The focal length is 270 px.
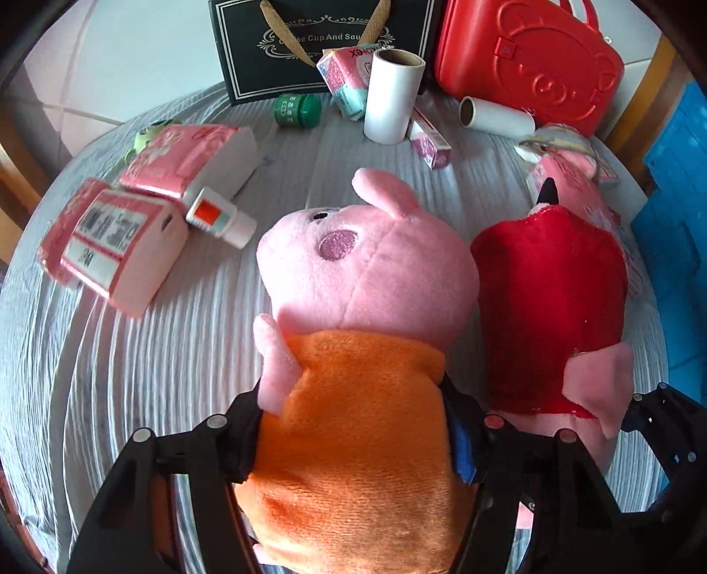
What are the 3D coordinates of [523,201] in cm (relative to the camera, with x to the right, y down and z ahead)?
(17.9, -10.3, 23.1)

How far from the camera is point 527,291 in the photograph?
0.126 m

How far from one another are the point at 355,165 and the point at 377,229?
157mm

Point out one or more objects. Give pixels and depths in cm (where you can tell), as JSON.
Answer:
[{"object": "black gift bag", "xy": [327, 39]}, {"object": "grey striped table", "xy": [154, 353], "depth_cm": 16.3}, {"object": "green jar", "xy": [296, 110], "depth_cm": 23.3}, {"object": "small white tube", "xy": [220, 217], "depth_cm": 16.6}, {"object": "orange-dressed pink pig plush", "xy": [358, 397], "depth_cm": 7.9}, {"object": "pink box", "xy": [115, 247]}]

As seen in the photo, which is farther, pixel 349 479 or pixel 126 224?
pixel 126 224

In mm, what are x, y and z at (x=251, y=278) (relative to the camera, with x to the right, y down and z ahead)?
(-74, -15, 188)

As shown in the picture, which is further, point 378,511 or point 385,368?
point 385,368

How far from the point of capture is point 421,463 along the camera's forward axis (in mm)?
69

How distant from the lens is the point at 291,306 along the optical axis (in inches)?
4.38

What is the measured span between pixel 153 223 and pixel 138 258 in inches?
1.10

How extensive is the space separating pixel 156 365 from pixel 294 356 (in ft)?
0.487

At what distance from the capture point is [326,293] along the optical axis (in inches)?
4.15

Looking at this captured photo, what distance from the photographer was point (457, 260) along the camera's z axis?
11.1 cm

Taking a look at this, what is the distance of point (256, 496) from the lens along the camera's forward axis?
0.066 meters

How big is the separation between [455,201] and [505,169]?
10.3 centimetres

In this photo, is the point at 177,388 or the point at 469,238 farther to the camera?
the point at 469,238

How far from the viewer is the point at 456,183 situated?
23.1cm

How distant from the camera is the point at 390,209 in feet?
0.369
